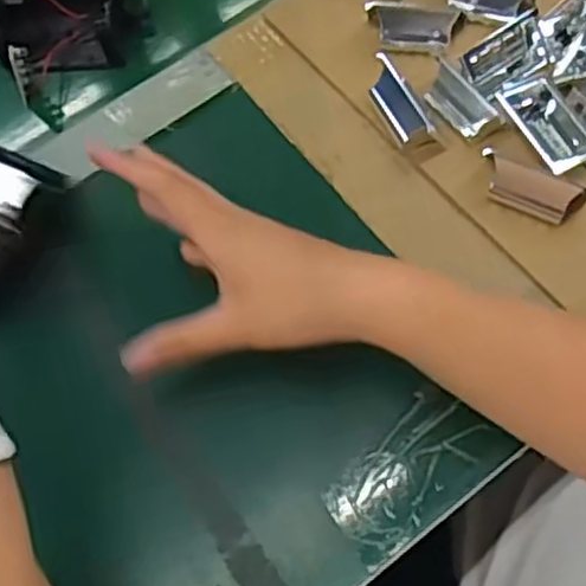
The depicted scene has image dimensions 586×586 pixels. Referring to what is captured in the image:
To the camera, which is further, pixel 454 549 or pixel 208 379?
pixel 454 549

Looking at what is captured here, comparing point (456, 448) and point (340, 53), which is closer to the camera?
point (456, 448)

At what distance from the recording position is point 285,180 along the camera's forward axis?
50.7 centimetres

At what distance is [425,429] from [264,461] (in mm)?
88

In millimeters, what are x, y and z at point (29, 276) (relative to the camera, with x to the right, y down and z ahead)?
(-158, -10, 484)

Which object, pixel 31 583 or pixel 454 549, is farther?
pixel 454 549

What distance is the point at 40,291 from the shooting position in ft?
1.588

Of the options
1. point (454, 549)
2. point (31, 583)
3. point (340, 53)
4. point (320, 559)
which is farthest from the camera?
point (454, 549)

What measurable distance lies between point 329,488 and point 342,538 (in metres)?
0.026

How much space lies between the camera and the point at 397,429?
0.438 metres

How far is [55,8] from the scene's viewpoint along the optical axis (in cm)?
56.9

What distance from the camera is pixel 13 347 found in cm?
48.4

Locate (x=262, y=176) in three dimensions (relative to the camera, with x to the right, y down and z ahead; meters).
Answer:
(-0.020, -0.075, 0.511)

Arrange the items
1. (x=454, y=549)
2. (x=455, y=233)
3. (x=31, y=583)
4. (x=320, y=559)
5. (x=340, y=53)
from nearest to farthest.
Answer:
(x=31, y=583), (x=320, y=559), (x=455, y=233), (x=340, y=53), (x=454, y=549)

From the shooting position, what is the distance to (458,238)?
0.476 m

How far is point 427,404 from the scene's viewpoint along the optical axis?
17.27 inches

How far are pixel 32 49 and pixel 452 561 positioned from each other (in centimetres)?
50.7

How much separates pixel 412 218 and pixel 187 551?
0.749ft

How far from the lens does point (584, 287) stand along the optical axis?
0.455m

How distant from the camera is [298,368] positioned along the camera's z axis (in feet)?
1.449

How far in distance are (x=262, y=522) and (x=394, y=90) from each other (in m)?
0.268

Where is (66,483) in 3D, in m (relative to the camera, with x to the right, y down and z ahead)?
(-0.129, 0.108, 0.467)
